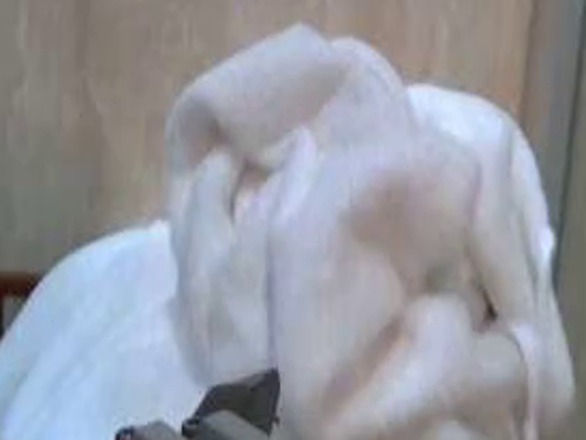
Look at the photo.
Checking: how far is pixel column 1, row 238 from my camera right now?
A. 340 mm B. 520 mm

B

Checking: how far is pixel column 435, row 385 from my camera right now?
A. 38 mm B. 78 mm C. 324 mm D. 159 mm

C

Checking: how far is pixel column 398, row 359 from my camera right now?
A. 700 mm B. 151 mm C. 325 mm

C

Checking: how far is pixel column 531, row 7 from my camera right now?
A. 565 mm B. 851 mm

A

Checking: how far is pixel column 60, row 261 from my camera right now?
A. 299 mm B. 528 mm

B

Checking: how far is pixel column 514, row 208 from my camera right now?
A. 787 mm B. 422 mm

B

